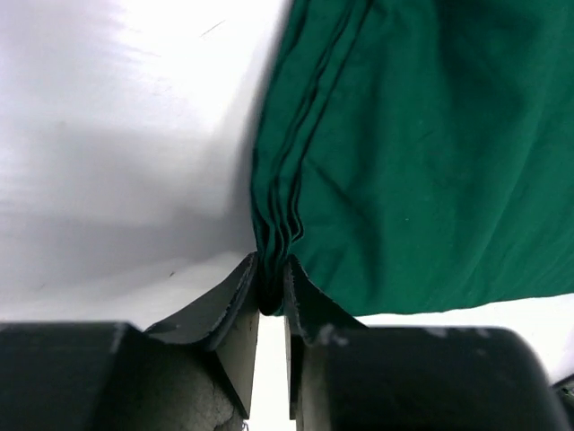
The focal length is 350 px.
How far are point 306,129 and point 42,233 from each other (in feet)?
0.343

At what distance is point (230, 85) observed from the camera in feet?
0.418

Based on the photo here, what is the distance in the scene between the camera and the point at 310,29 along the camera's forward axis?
0.131 meters

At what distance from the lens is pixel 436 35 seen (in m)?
0.155

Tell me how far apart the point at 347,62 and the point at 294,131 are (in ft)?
0.117

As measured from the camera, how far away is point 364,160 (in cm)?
16.3

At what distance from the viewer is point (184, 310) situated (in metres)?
0.086

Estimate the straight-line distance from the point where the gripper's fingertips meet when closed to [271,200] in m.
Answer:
0.026

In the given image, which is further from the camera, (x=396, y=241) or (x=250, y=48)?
(x=396, y=241)

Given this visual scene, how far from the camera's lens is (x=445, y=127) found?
180 mm

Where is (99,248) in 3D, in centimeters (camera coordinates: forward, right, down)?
(12.9, -6.9, 1.1)

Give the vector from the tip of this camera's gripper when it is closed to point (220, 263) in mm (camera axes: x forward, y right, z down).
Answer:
(9, -24, 3)

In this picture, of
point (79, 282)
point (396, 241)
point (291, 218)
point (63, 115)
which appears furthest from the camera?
point (396, 241)

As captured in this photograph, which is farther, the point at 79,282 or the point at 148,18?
the point at 79,282

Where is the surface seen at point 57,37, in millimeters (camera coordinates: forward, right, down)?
(99, -65, -52)

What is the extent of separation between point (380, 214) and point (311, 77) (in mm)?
75

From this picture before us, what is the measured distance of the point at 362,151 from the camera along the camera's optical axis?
0.162 m

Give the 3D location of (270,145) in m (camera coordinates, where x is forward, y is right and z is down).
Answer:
(0.144, -0.006, -0.030)

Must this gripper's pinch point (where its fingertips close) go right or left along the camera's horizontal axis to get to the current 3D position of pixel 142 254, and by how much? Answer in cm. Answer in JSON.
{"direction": "left", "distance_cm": 5.1}

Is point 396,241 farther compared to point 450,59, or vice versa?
point 396,241

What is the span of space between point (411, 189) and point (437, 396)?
168mm

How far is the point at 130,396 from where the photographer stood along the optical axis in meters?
0.036

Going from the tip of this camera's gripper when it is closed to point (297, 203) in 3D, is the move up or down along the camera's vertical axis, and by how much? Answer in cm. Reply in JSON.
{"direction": "up", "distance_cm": 2.4}

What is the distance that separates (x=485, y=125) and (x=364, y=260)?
96 millimetres

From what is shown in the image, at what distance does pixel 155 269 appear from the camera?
0.473 feet

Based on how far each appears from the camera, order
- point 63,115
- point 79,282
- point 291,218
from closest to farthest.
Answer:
point 63,115
point 79,282
point 291,218
